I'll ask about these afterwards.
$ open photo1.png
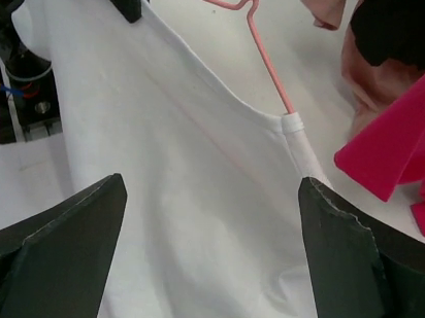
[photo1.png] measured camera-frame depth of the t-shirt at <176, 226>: 0.405 meters
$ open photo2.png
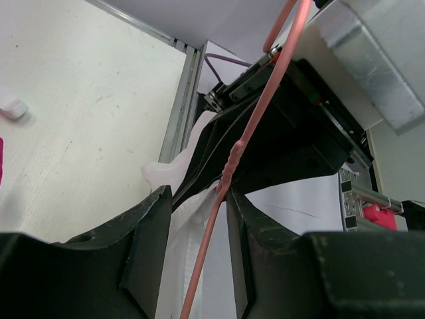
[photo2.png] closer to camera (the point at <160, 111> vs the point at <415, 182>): the point at <160, 111>
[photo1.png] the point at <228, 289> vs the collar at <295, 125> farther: the point at <228, 289>
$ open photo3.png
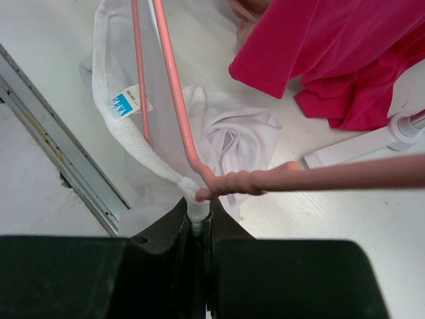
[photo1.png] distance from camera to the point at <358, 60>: 0.533 meters
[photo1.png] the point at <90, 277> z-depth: 0.116 meters
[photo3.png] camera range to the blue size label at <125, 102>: 0.183 meters
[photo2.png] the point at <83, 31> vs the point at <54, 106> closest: the point at <54, 106>
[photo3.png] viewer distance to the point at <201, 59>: 0.428 meters
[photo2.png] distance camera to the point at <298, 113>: 0.120 meters
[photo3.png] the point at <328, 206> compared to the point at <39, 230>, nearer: the point at <39, 230>
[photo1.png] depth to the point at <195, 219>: 0.397 meters
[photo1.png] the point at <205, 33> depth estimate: 0.661 meters
